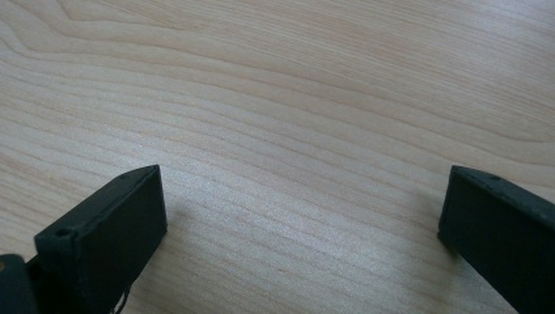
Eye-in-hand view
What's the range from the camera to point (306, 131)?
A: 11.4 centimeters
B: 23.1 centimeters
A: 11.4 centimeters
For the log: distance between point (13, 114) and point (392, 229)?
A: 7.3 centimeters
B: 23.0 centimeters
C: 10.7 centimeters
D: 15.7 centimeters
D: 15.7 centimeters
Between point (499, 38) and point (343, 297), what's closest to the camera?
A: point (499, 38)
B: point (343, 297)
B: point (343, 297)
